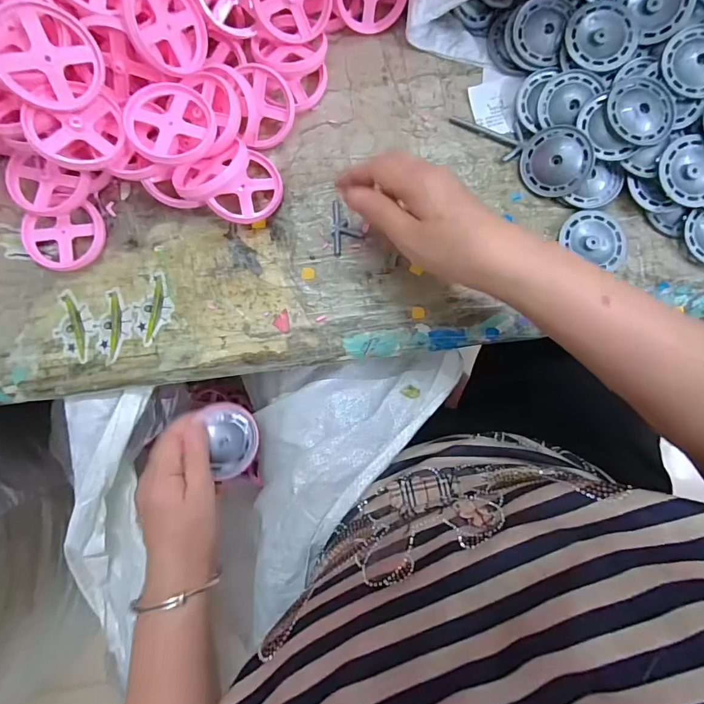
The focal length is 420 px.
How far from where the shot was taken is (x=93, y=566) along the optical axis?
0.407 metres

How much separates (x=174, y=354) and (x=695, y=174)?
1.515ft

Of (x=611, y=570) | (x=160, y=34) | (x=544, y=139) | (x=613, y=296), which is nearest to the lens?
(x=611, y=570)

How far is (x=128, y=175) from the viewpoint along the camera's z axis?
1.096ft

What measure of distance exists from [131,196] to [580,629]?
1.414 ft

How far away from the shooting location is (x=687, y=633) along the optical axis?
177 mm

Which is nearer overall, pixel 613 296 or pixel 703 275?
pixel 613 296

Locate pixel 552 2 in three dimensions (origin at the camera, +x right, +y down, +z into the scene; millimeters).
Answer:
(174, -303, 333)

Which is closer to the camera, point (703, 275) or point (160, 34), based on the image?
point (160, 34)

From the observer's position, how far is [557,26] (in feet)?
1.090

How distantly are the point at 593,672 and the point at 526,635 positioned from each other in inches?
1.08

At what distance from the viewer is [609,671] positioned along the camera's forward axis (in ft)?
0.596

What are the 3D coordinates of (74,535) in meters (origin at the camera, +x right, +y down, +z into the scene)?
(-0.233, 0.153, 0.385)

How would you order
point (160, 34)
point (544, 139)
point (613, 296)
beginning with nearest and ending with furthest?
point (613, 296)
point (160, 34)
point (544, 139)

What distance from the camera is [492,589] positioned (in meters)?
0.215

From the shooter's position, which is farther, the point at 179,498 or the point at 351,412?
the point at 351,412

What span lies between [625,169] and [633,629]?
0.333 m

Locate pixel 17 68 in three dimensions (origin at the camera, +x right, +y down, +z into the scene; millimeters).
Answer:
(-225, -192, 280)

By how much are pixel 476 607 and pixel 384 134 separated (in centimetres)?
35.5

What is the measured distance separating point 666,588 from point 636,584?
11 mm

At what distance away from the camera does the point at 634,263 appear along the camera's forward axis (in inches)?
13.90

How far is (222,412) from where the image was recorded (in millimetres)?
394

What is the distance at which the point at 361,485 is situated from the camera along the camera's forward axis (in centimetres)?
34.8
